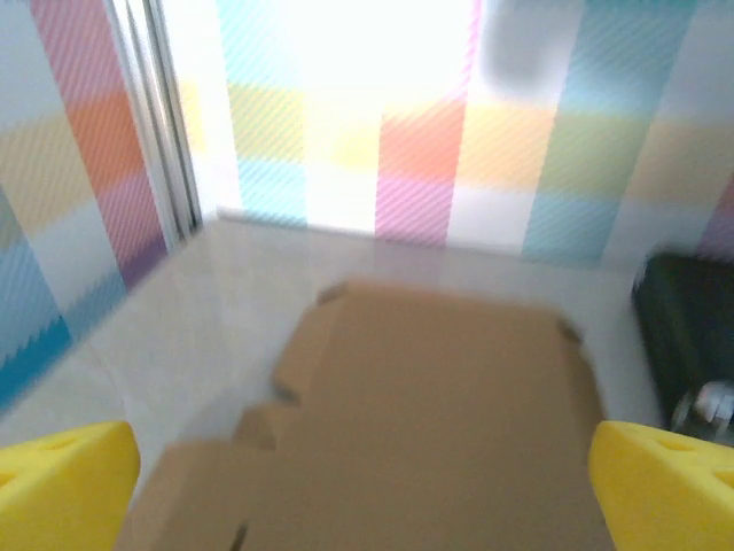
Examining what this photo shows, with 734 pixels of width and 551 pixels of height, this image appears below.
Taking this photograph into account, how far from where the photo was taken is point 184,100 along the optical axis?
519mm

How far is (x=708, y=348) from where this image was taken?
311mm

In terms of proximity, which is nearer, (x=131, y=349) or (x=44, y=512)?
(x=44, y=512)

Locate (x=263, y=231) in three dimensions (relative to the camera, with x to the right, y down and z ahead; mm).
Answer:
(-121, -57, 563)

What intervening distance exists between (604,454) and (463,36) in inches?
16.80

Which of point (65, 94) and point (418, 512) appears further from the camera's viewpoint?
point (65, 94)

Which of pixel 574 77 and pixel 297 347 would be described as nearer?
pixel 297 347

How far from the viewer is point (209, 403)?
1.123 feet

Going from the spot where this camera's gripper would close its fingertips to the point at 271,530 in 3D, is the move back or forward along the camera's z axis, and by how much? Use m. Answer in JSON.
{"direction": "forward", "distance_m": 0.151}

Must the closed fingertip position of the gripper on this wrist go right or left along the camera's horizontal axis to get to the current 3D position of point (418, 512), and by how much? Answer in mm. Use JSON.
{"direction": "right", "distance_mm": 32}

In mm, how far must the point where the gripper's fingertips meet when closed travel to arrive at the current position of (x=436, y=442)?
220

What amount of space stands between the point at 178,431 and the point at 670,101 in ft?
1.665

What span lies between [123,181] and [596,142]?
500 mm

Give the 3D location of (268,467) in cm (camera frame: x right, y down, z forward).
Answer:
(-5.6, 11.7, 27.5)

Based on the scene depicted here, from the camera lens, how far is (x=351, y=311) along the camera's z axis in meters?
0.407

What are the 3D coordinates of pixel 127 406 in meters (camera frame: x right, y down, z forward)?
(-0.176, 0.098, 0.337)

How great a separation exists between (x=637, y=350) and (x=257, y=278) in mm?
371

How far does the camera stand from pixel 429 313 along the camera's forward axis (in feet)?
1.333

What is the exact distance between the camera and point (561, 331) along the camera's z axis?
39.4cm

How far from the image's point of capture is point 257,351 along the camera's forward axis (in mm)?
390

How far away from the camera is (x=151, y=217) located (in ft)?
1.799

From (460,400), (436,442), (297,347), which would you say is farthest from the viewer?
(297,347)

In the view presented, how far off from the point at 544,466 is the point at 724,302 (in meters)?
0.212

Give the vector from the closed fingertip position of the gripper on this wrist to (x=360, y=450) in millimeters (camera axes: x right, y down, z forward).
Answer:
(-1, 76, 195)

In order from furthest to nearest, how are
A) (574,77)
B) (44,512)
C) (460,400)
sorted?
1. (574,77)
2. (460,400)
3. (44,512)

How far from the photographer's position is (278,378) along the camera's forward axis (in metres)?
0.351

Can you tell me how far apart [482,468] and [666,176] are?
14.23 inches
